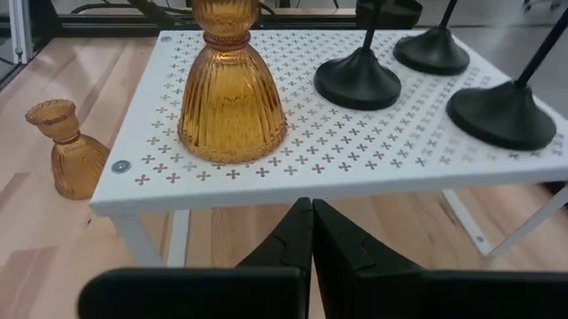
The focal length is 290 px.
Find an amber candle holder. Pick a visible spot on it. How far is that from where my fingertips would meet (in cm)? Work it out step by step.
Where the fingertips would meet: pixel (312, 210), depth ≈ 10.9 cm
Amber candle holder: pixel (232, 125), depth ≈ 15.7 cm
Ahead = object depth - fingertip depth = 15.7 - 10.9 = 4.8 cm
Right of the fingertips ≈ -3.9 cm
Down from the fingertips ≈ -3.8 cm
Straight-line distance = sqrt(ahead^2 + right^2 + down^2) = sqrt(4.8^2 + (-3.9)^2 + (-3.8)^2) = 7.3 cm
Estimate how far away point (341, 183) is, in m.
0.16
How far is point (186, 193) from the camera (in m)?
0.15
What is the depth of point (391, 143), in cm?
18.5
